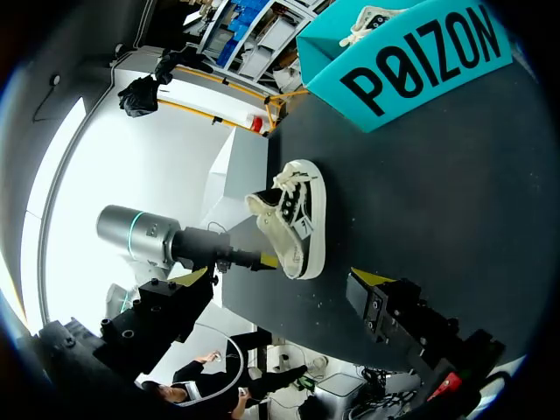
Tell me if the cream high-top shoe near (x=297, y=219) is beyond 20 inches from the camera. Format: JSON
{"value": false}
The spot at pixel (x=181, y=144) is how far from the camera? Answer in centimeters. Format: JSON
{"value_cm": 174.2}
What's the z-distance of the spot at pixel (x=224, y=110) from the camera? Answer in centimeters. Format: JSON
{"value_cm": 216.2}
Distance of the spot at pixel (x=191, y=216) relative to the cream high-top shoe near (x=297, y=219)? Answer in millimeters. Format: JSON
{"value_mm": 1650}
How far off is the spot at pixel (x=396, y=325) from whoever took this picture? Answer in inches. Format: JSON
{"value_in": 1.9}
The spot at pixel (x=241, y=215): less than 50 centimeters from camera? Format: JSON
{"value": false}
